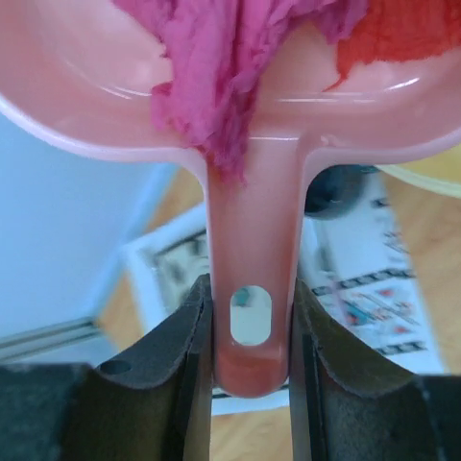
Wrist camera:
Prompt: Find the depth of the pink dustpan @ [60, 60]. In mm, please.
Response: 107

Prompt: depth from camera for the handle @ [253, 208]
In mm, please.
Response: 109

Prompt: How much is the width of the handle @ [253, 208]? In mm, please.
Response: 24

